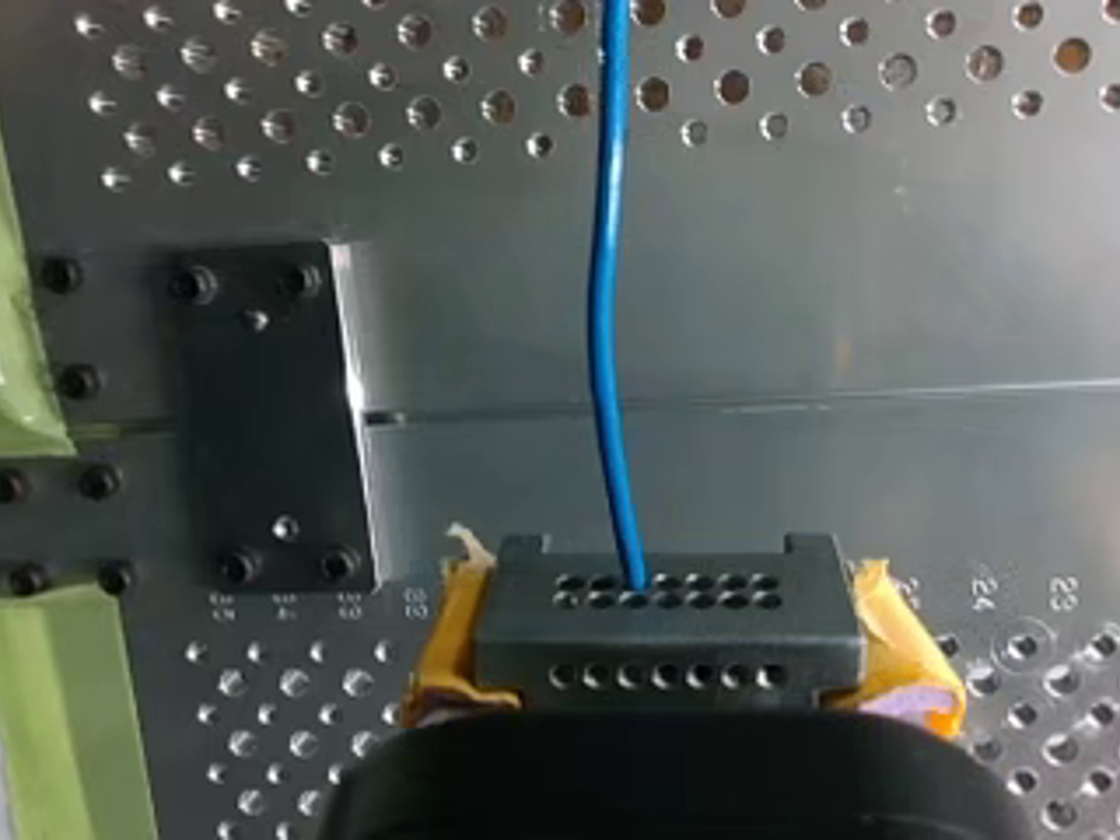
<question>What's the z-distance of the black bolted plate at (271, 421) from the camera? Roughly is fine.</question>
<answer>About 30 cm from the camera.</answer>
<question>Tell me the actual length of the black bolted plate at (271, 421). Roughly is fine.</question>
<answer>About 10 cm, I think.</answer>
